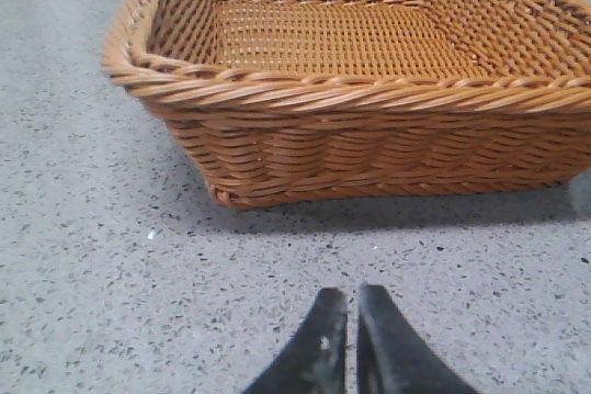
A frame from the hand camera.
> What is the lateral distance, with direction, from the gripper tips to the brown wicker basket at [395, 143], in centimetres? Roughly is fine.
Right by 2 cm
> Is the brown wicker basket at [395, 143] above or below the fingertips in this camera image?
Above
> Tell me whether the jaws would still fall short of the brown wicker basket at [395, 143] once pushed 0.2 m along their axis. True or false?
False
